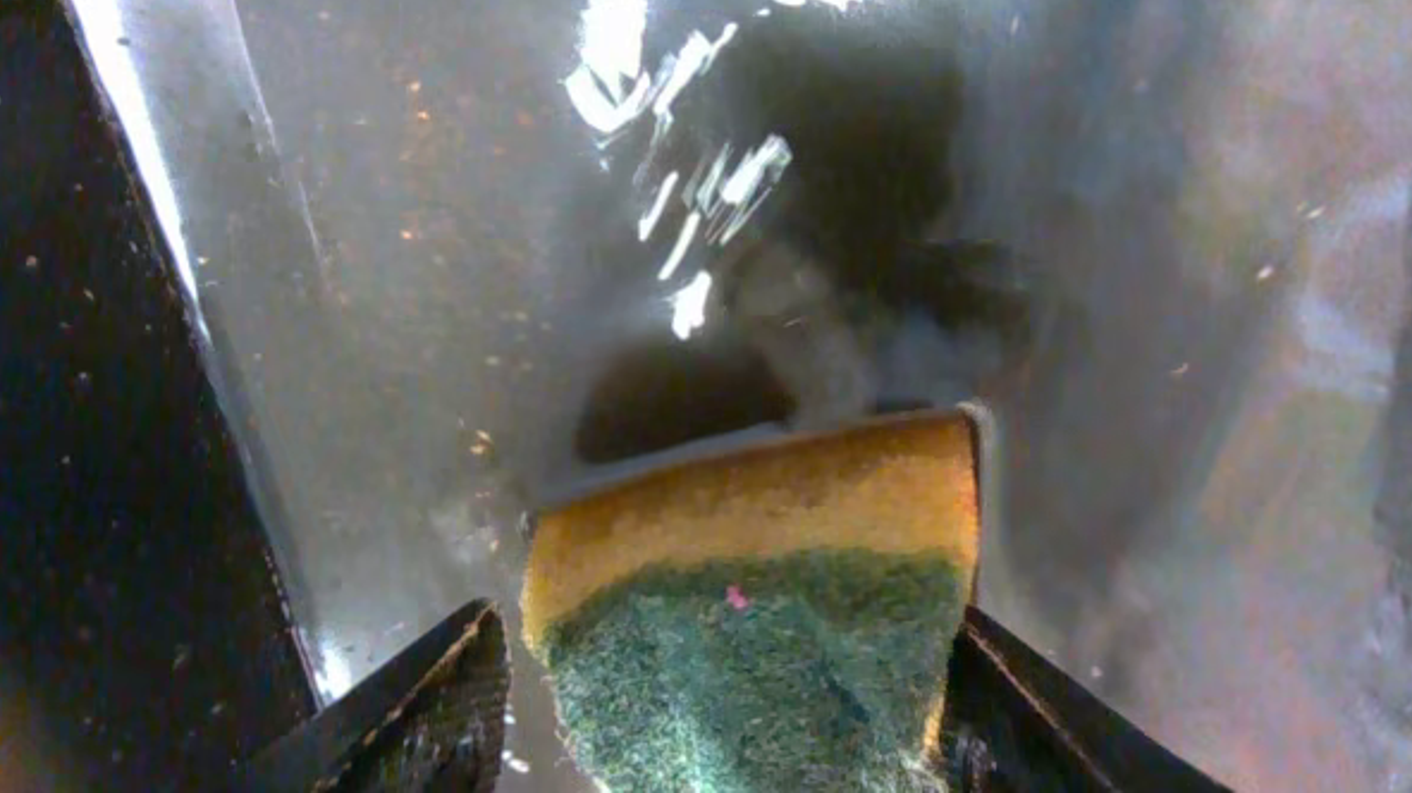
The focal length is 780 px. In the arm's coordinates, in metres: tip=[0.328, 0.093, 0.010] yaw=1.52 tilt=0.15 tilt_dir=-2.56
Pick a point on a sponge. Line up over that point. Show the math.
Sponge: at (749, 586)
Where the gripper would land: (715, 644)
Offset right in the picture ≈ 0.004 m
Offset up in the picture ≈ 0.015 m
Picture right, in the arm's axes = (cos(yaw), sin(yaw)) = (cos(1.52), sin(1.52)) = (0.051, 0.999)
Picture up, in the arm's axes = (-sin(yaw), cos(yaw)) = (-0.999, 0.051)
Move = offset right · picture right + offset up · picture up = 0.004 · (0.051, 0.999) + 0.015 · (-0.999, 0.051) = (-0.015, 0.005) m
Goal = tip + move = (0.328, 0.093) + (-0.015, 0.005) = (0.313, 0.098) m
Length of the move = √((-0.015)² + 0.005²) = 0.016 m
Lined up before the move (within 0.02 m)? 0.016 < 0.02, so yes
